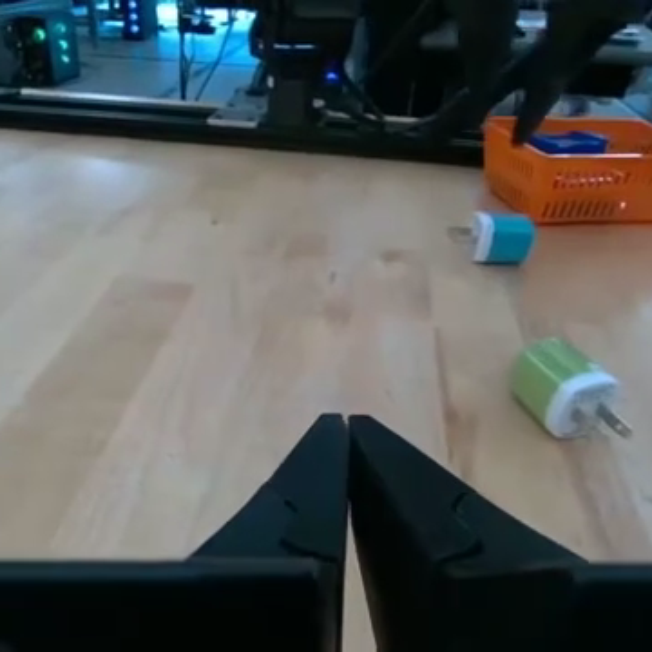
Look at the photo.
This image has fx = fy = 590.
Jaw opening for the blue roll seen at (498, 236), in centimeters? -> Roughly 4 centimeters.
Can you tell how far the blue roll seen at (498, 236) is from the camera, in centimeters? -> Roughly 37 centimeters.
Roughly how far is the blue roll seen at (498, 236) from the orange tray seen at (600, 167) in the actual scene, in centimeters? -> Roughly 11 centimeters.
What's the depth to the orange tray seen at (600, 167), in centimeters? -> Roughly 41 centimeters.
